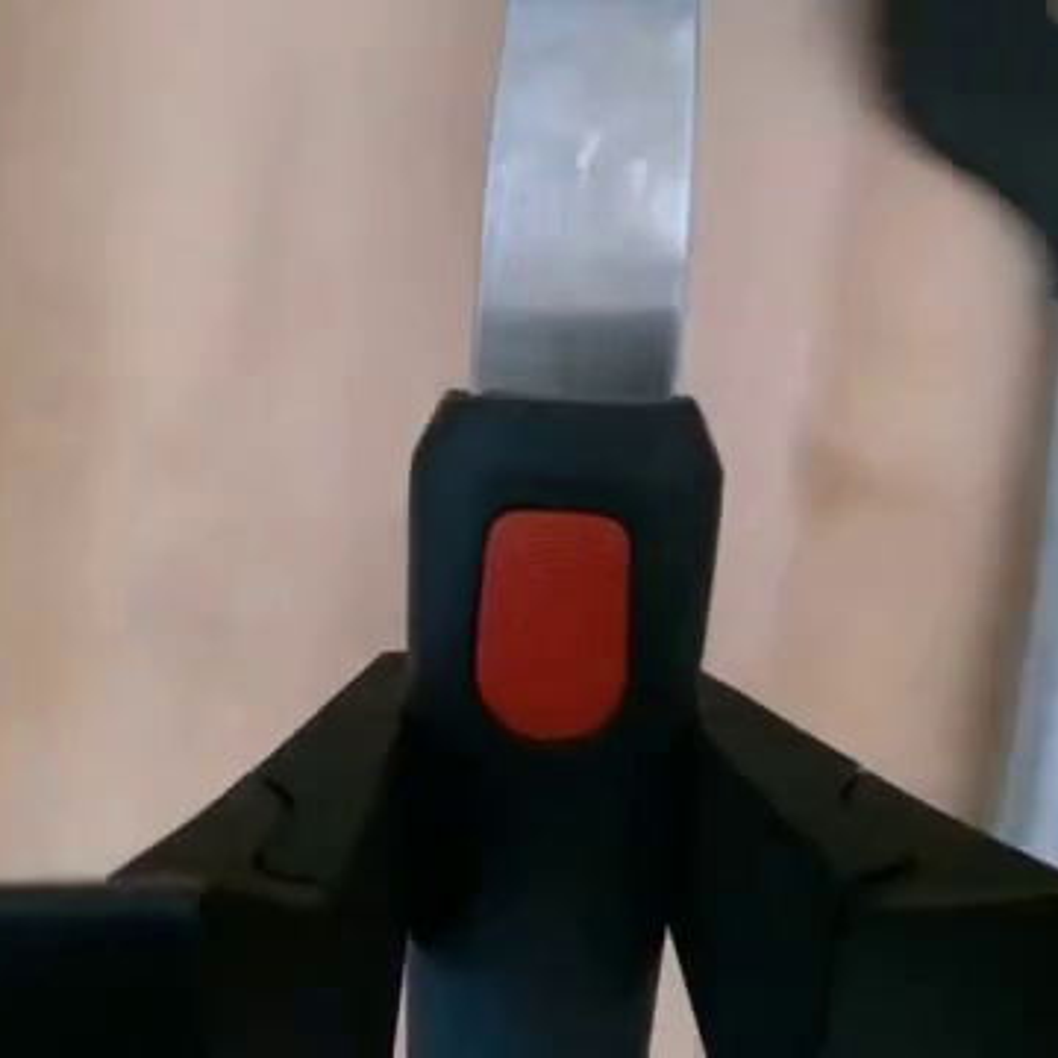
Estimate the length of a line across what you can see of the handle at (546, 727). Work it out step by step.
Real size ≈ 2.5 cm
Endpoints: (409, 724), (688, 732)
Size in pixels = √((688 − 409)² + (732 − 724)²) = 279 px
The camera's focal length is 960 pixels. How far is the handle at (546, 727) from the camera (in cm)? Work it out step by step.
Distance from the camera = focal length × real size / size in pixels = 960 × 2.5 / 279 = 8.6 cm
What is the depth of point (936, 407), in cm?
19.8
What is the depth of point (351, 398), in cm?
20.5
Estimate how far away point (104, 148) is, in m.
0.207
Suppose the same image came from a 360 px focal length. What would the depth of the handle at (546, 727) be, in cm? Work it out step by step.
Distance from the camera = focal length × real size / size in pixels = 360 × 2.5 / 279 = 3.2 cm
